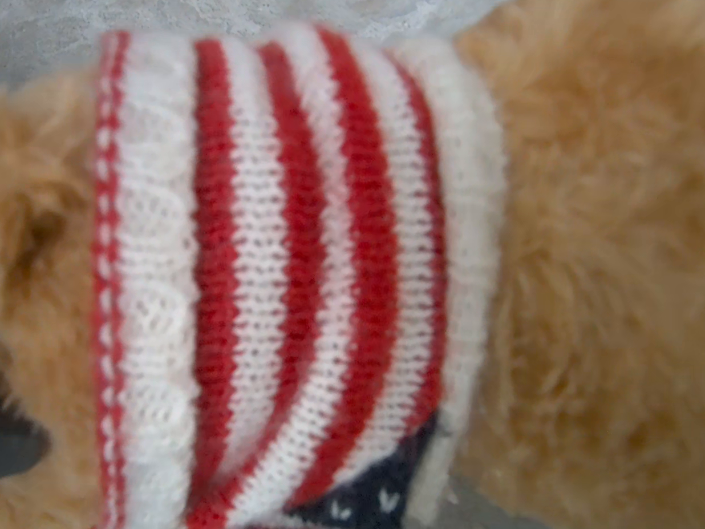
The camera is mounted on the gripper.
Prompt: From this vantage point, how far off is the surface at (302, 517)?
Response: 5.9cm

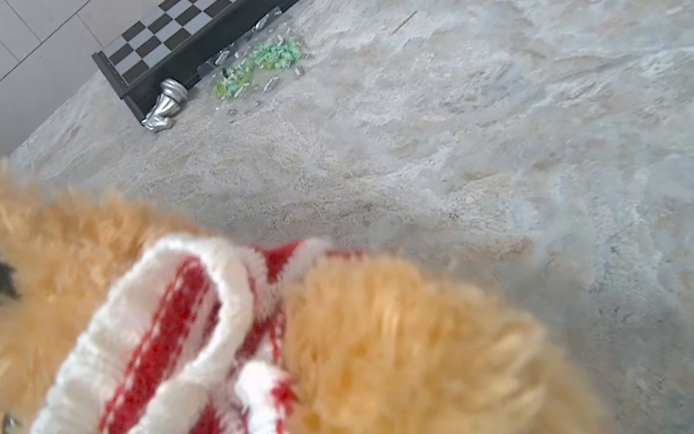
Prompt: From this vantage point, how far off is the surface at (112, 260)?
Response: 11.5cm

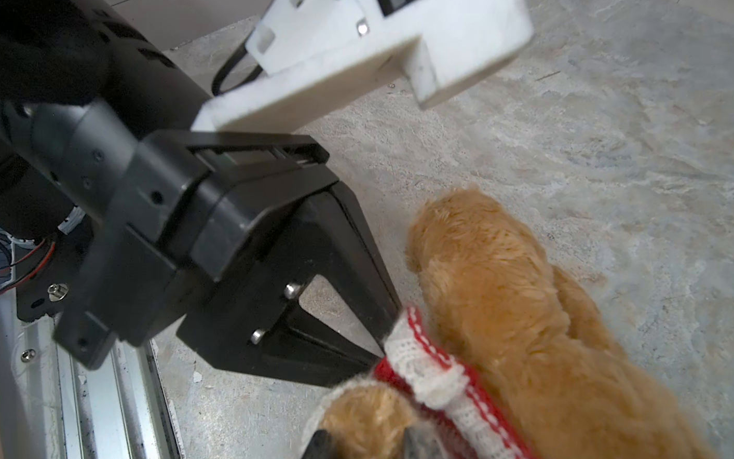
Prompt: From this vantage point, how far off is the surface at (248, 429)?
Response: 23.4cm

